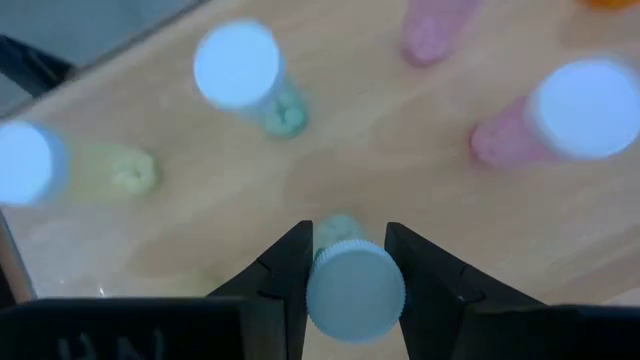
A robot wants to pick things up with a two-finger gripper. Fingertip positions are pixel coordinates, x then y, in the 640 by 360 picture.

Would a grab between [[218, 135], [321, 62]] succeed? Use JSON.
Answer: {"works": true}

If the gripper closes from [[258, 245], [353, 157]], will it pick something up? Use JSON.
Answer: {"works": false, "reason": "misses"}

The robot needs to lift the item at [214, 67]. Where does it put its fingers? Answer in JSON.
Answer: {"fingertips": [[223, 142], [310, 48]]}

